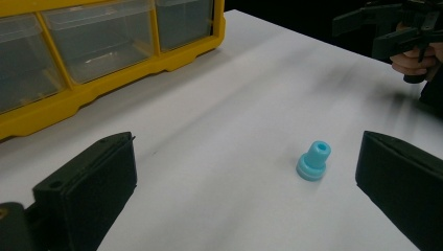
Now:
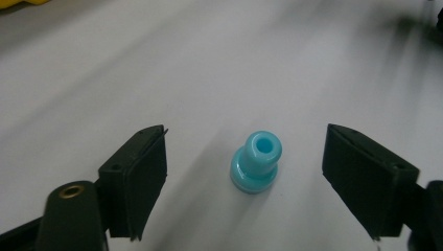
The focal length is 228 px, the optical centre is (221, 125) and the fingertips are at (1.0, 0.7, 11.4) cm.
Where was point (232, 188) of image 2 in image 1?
[298, 177]
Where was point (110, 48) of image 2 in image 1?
[214, 98]
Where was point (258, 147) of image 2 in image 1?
[319, 147]
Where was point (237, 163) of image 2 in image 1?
[303, 160]
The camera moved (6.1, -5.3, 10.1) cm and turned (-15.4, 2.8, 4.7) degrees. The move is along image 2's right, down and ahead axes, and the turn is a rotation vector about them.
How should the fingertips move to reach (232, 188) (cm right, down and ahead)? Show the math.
Same point in image 1: (298, 177)
Lens distortion: small
With the camera's turn undone = (298, 177) rotated by (15.4, -2.8, -4.7) degrees = (286, 109)
Shift in y = 109 − 188 = -79 px
Pixels from centre = 109 − 125 = -16 px
Depth = (focal length × move down − pixels from centre × move ahead) / shift = (228 × (-5.3) − (-16) × 10.1) / (-79) = (-1208.4 − (-161.6)) / (-79) = -1046.8 / (-79) = 13.3 cm
Right of the camera = (x − centre x) × depth / focal length = (232 − 221) × 13.3 / 228 = 0.6 cm
Down from the camera = (y − centre y) × depth / focal length = (188 − 125) × 13.3 / 228 = 3.7 cm
From the fingertips = (right, down, depth) − fingertips = (0.6, 3.7, 13.3) − (1.0, 0.7, 11.4) = (-0.4, 3.0, 1.9) cm
Between the fingers? no
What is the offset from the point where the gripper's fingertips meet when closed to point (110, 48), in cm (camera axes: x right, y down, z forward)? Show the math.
Same point in image 1: (214, 98)
Lens distortion: small
With the camera's turn undone = (214, 98) rotated by (15.4, -2.8, -4.7) degrees = (197, 33)
Shift in x = 197 − 110 = 87 px
Pixels from centre = 197 − 221 = -24 px
Depth = (focal length × move right − pixels from centre × move ahead) / shift = (228 × 6.1 − (-24) × 10.1) / 87 = (1390.8 − (-242.4)) / 87 = 1633.2 / 87 = 18.8 cm
Right of the camera = (x − centre x) × depth / focal length = (110 − 221) × 18.8 / 228 = -9.2 cm
Down from the camera = (y − centre y) × depth / focal length = (48 − 125) × 18.8 / 228 = -6.3 cm
From the fingertips = (right, down, depth) − fingertips = (-9.2, -6.3, 18.8) − (1.0, 0.7, 11.4) = (-10.2, -7.0, 7.4) cm
Between the fingers? no
